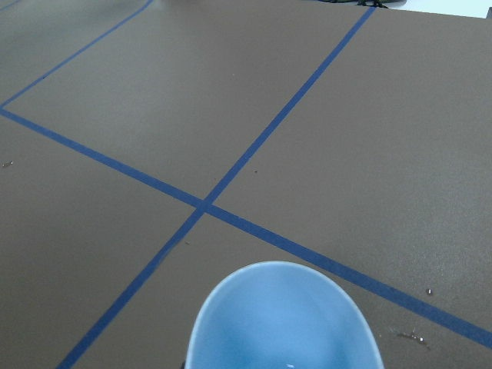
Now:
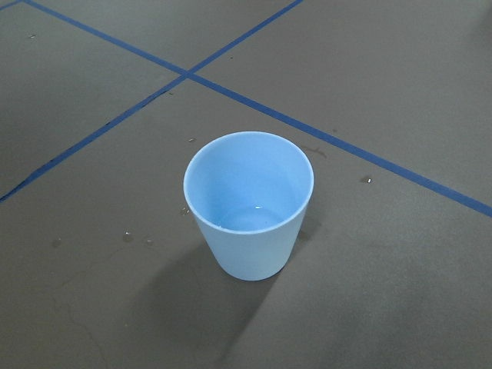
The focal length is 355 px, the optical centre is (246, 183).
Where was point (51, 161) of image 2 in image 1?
out of view
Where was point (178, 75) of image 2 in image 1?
[193, 209]
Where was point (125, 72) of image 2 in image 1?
[125, 211]
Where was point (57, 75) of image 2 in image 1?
[40, 225]
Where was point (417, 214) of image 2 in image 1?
out of view
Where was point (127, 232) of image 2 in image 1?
out of view
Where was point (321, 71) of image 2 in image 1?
[378, 182]
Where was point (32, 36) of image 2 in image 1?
[9, 163]
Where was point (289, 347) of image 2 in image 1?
out of view
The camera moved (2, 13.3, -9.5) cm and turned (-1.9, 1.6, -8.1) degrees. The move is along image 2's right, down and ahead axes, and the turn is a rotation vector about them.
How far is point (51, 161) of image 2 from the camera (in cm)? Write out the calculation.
In image 1: out of view, so can't triangulate
Depth by eye: about 34.2 cm
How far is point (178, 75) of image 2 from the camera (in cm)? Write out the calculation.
In image 1: (193, 209)
Lens distortion: small
With the camera's turn undone = (193, 209) rotated by (1.9, -1.6, 8.1) degrees = (181, 189)
Disparity in y = 189 - 75 = 114 px
Pixels from centre = 189 - 183 = 6 px
Depth = (focal length * move down - pixels from centre * move ahead) / disparity = (355 * 13.3 - 6 * (-9.5)) / 114 = (4721.5 - (-57)) / 114 = 4778.5 / 114 = 41.9 cm
